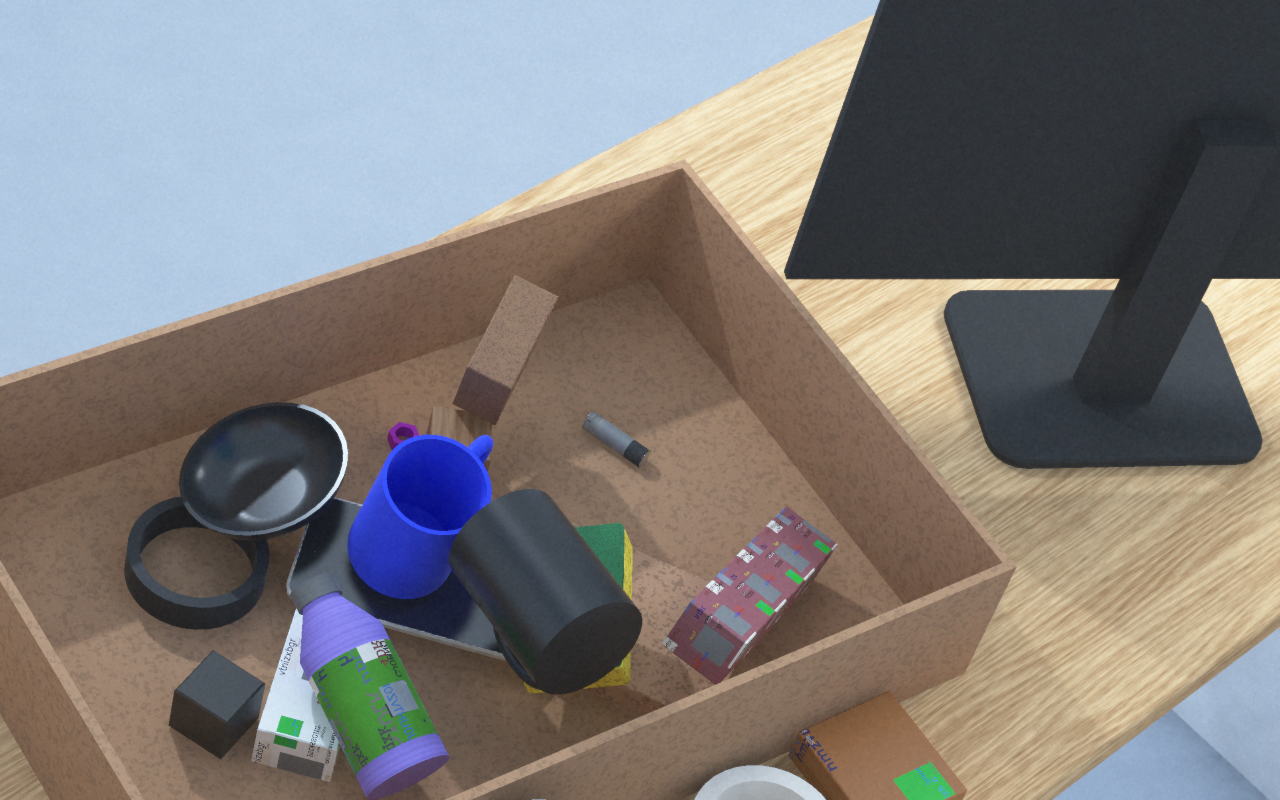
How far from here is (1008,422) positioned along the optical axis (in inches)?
88.20

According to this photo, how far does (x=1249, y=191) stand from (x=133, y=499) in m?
0.79

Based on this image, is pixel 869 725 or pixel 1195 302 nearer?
pixel 869 725

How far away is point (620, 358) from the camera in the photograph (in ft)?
7.25

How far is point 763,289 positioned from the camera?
2.14m

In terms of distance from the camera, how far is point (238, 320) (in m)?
2.02

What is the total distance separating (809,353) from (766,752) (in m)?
0.29

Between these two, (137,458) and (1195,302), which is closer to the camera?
(137,458)

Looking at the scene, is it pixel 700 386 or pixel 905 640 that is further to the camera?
pixel 700 386

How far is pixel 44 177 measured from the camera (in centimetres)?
313.7

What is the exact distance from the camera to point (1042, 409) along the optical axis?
2256 mm

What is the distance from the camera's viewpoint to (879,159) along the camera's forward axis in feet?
6.75

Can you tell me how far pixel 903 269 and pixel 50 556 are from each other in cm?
62.1

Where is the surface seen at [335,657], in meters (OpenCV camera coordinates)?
(-0.187, 0.158, 1.881)

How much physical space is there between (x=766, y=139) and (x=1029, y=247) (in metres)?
0.31

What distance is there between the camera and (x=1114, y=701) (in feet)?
6.90

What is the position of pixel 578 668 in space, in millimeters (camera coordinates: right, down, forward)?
(-38, 164, 1868)

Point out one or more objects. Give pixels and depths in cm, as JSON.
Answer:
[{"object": "battery", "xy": [616, 439], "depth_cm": 214.3}]
